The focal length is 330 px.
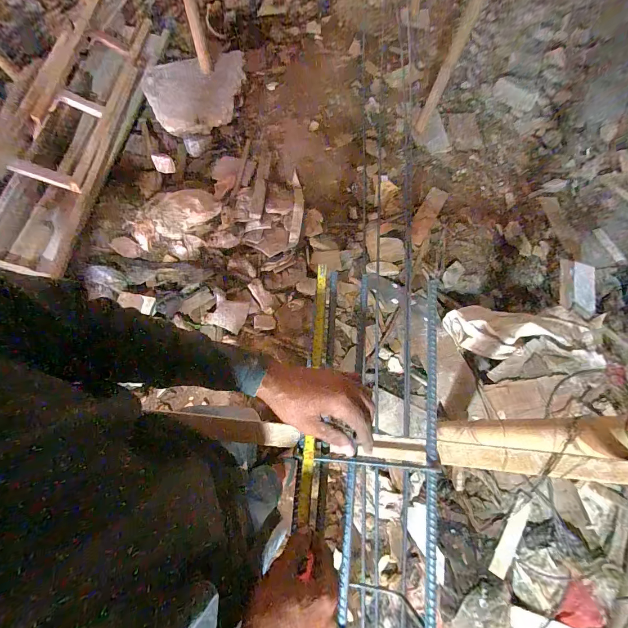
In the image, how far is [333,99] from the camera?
71.97 inches

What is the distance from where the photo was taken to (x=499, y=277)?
1.597 meters

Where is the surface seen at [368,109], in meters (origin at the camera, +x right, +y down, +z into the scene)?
(0.302, -1.137, 1.829)

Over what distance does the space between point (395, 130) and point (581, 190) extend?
1.043 m

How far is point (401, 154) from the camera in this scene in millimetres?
1778

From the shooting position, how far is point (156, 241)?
1484 millimetres

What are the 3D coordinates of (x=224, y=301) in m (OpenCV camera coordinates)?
(-0.400, -0.057, 1.476)

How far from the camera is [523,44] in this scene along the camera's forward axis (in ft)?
6.784

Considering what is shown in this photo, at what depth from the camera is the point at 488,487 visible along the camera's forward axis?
3.729 ft

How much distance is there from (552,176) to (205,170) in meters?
1.848

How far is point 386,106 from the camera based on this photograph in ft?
6.069

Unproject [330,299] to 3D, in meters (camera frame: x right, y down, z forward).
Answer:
(0.074, -0.068, 1.509)

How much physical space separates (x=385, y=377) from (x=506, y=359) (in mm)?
467

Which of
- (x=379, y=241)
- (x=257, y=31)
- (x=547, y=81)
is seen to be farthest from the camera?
(x=257, y=31)

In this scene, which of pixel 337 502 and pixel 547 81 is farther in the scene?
pixel 547 81

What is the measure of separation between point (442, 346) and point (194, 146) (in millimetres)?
1574

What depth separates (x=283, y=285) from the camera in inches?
60.94

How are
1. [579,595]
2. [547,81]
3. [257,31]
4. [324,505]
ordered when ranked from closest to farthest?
[324,505] → [579,595] → [547,81] → [257,31]

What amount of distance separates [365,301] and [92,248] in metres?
1.226

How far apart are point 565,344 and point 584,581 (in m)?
0.736

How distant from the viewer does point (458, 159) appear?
1.805 meters

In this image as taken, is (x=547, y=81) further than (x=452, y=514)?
Yes

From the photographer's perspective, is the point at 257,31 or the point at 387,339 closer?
the point at 387,339
